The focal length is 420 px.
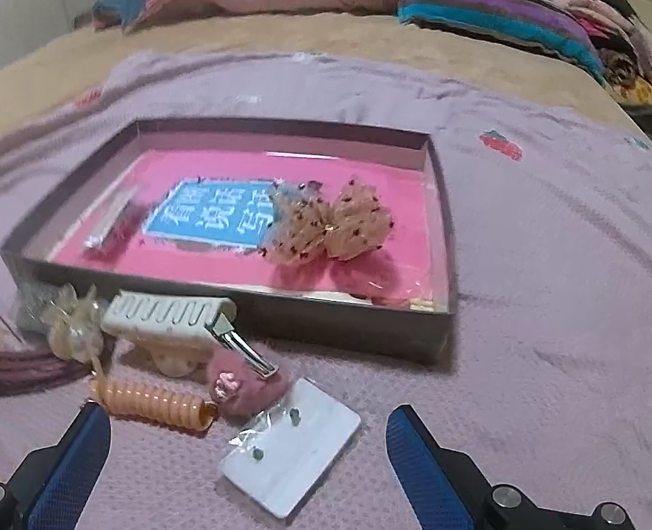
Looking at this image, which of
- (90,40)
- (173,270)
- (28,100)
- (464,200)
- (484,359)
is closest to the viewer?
(484,359)

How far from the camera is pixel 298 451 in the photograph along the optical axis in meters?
0.178

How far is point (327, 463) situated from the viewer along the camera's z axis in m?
0.175

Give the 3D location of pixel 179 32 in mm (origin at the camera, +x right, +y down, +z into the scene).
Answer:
(-377, -669, 996)

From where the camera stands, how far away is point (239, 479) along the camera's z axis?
0.165 meters

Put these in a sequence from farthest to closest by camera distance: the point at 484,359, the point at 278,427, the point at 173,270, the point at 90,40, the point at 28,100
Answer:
the point at 90,40
the point at 28,100
the point at 173,270
the point at 484,359
the point at 278,427

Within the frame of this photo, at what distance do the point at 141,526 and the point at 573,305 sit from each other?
301mm

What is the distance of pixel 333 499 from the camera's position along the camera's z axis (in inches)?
6.67

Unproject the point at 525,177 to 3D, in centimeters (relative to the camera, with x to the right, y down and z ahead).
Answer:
(20.8, -9.1, 38.8)

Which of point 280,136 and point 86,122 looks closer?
point 280,136

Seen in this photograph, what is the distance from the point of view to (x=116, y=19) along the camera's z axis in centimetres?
121.9

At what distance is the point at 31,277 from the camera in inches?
9.18

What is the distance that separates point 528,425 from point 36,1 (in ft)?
10.175

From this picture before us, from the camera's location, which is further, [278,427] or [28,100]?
[28,100]

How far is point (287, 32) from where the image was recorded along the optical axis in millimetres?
895

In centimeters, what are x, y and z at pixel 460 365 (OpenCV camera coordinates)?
(7.9, 5.6, 22.7)

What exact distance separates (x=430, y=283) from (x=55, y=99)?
2.461ft

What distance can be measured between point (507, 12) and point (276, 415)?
121.0cm

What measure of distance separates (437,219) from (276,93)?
31.9cm

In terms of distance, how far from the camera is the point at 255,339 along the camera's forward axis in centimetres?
23.3

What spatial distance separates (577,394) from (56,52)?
1.553 m

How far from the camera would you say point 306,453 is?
0.584 ft

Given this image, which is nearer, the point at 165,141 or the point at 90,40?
the point at 165,141
